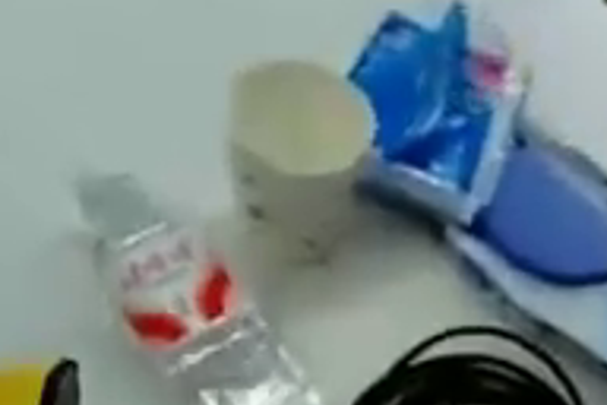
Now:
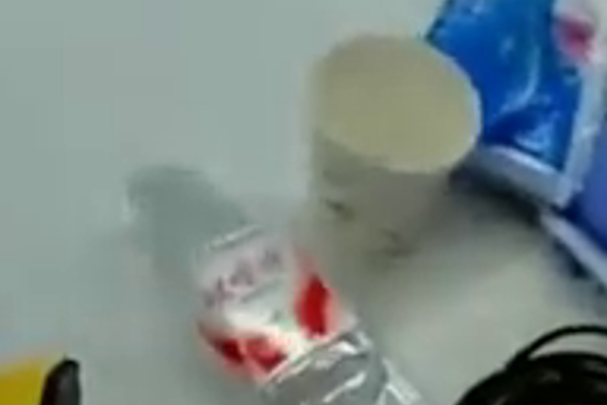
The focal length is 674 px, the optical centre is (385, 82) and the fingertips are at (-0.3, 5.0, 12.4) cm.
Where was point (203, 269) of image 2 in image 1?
[122, 259]
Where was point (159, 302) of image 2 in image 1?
[98, 296]
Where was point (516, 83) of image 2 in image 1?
[424, 109]
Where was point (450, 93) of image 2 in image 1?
[346, 106]
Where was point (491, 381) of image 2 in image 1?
[388, 379]
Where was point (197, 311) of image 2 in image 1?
[118, 297]
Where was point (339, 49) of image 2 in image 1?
[255, 69]
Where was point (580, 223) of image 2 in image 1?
[485, 238]
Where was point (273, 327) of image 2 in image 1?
[175, 309]
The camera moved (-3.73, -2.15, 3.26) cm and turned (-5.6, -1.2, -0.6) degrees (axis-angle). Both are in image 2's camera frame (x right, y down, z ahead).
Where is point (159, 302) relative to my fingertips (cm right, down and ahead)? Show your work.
Same point in image 1: (98, 296)
Lens distortion: too large to triangulate
Estimated depth ≈ 26.8 cm
Right of the camera ≈ -9.8 cm
Down from the camera ≈ 9.5 cm
From the fingertips = (right, down, depth) - fingertips = (-9.8, 9.5, 26.8) - (-0.3, 5.0, 12.4) = (-9.5, 4.5, 14.4) cm
Is that point where the fingertips would close? no
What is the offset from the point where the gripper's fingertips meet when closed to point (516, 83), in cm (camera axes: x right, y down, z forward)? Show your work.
Same point in image 1: (424, 109)
Lens distortion: small
With the camera's turn undone = (424, 109) rotated by (5.6, 1.2, 0.6) degrees = (438, 44)
Disparity in x = 438 - 516 = -78 px
Pixels from centre = 438 - 385 = 53 px
Depth = (focal length * move right - pixels from centre * move ahead) / disparity = (674 * (-3.73) - 53 * 3.26) / (-78) = (-2514.02 - 172.78) / (-78) = -2686.8 / (-78) = 34.4 cm
Right of the camera = (x - centre x) * depth / focal length = (516 - 385) * 34.4 / 674 = 6.7 cm
Down from the camera = (y - centre y) * depth / focal length = (83 - 82) * 34.4 / 674 = 0.1 cm
From the fingertips = (right, down, depth) - fingertips = (6.7, 0.1, 34.4) - (-0.3, 5.0, 12.4) = (7.0, -4.9, 22.0) cm
Is that point where the fingertips would close? no
